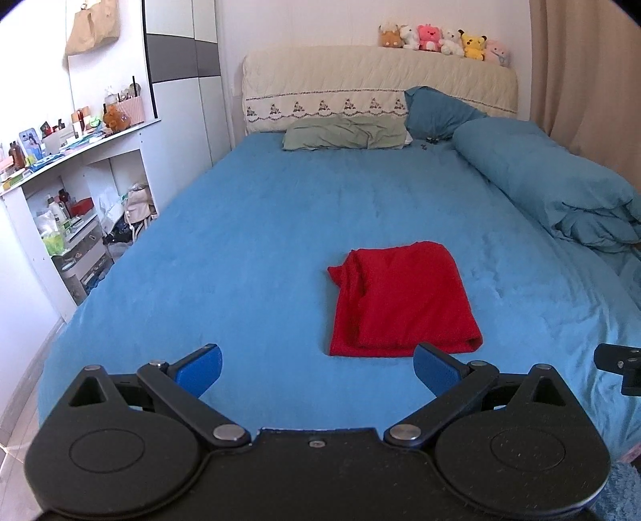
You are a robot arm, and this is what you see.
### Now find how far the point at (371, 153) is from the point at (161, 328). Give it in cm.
approx 116.1 centimetres

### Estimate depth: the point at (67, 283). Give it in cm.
Looks like 87.4 centimetres.

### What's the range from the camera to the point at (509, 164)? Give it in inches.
Approximately 30.9 inches.

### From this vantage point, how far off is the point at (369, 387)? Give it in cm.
It's about 35.9 centimetres away.

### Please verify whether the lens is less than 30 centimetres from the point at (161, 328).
No

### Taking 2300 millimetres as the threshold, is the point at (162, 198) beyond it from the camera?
No

